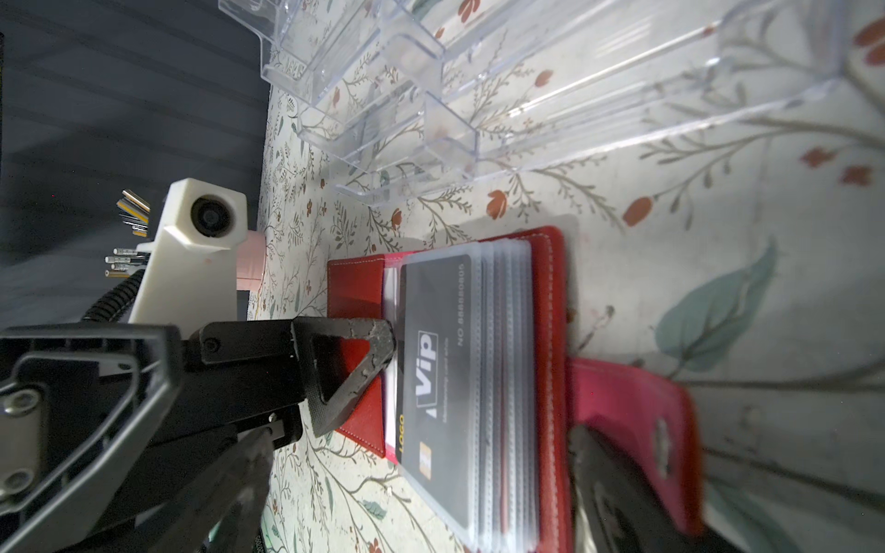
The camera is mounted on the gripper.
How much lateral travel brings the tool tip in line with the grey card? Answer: right: 2 millimeters
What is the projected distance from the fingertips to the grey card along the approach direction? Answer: 15 millimeters
